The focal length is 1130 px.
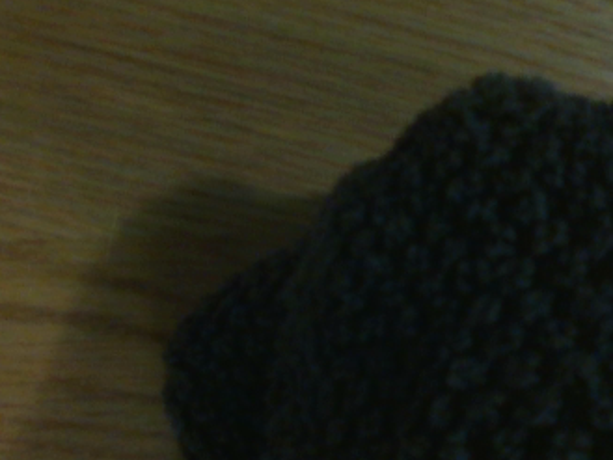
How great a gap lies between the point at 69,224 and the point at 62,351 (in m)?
0.021

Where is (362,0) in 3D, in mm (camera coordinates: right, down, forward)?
(10, -41, 200)

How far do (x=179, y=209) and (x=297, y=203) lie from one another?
2.0 centimetres

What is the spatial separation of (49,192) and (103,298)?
0.067 ft

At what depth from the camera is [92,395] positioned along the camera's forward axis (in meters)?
0.182

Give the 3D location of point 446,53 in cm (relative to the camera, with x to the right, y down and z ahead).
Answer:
(2.5, -3.1, 19.8)

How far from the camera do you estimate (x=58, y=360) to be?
18.3cm

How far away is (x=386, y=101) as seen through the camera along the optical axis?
0.196 metres

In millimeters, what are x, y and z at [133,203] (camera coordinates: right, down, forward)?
(-29, -4, 189)

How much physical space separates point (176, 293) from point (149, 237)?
10 mm

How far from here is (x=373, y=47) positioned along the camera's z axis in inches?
7.79

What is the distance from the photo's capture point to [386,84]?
0.644 ft

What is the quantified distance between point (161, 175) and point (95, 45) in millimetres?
26

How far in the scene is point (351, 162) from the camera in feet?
0.630

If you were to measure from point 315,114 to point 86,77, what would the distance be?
4.0cm

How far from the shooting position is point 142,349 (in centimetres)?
18.4

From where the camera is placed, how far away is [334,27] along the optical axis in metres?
0.198

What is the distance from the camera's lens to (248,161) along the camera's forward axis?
0.630ft
